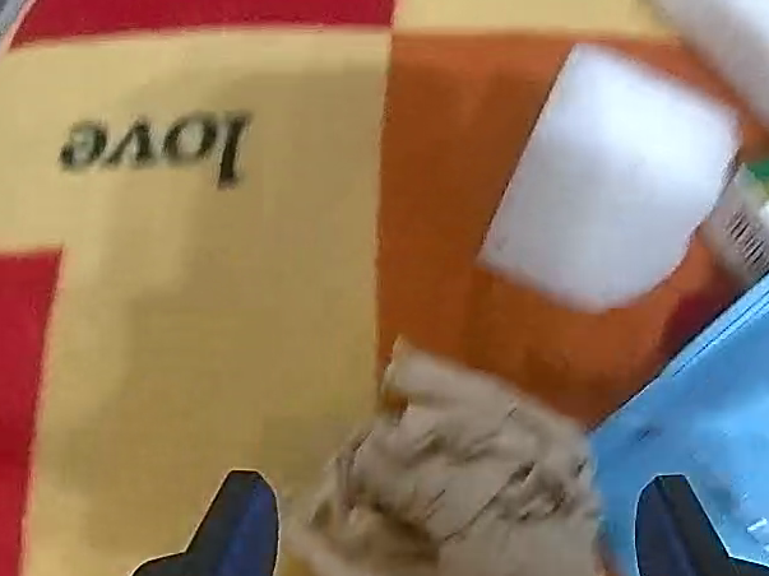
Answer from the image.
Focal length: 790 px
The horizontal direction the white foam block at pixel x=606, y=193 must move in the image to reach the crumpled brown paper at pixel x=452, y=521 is left.
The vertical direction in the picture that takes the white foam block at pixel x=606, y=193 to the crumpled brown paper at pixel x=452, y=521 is down.
